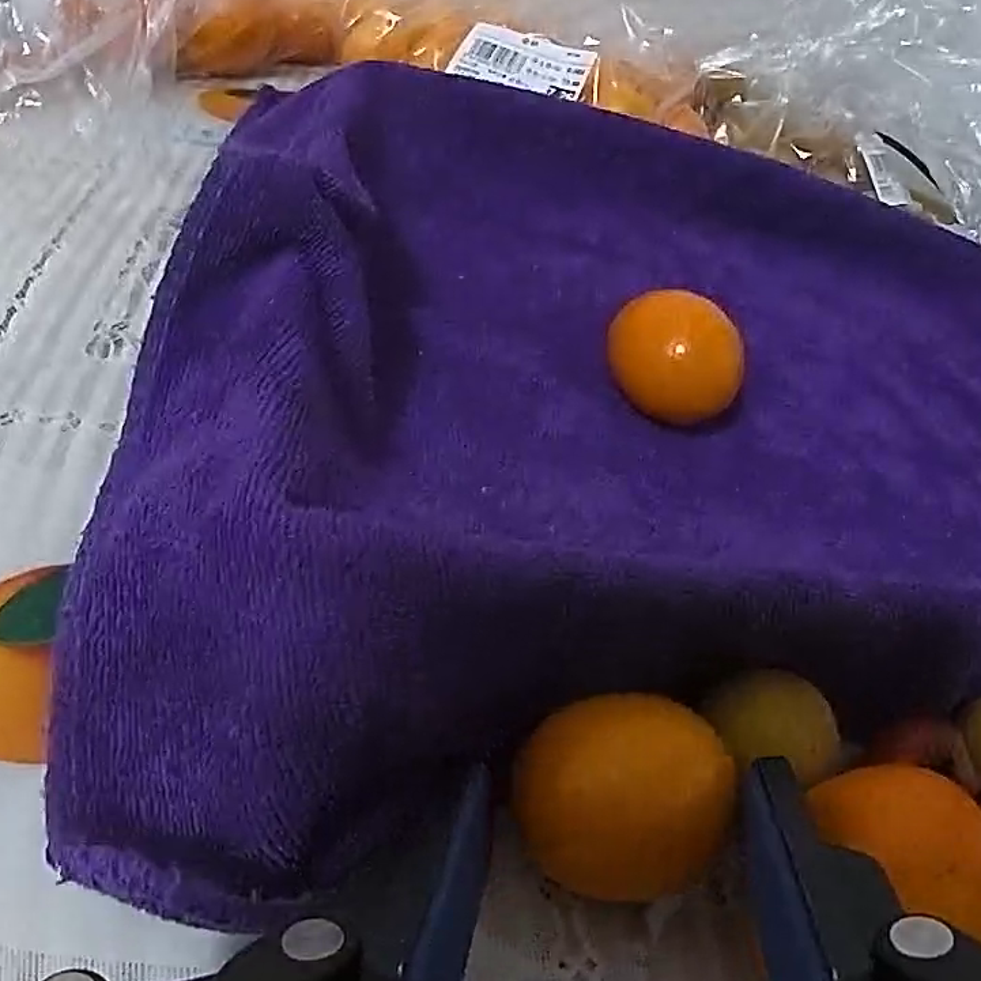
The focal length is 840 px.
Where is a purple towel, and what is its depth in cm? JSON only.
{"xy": [389, 523], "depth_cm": 11.3}
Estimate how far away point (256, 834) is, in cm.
10.0
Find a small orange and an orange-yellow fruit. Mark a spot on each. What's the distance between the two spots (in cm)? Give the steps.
Small orange: at (676, 357), depth ~ 19.0 cm
Orange-yellow fruit: at (623, 780), depth ~ 11.3 cm
Difference across the image ~ 7.9 cm
Depth difference = 19.0 - 11.3 = 7.7 cm
Total distance = sqrt(difference across the image**2 + depth difference**2) = sqrt(7.9**2 + 7.7**2) = 11.0 cm
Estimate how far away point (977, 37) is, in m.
0.321
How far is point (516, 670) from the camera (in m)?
0.120
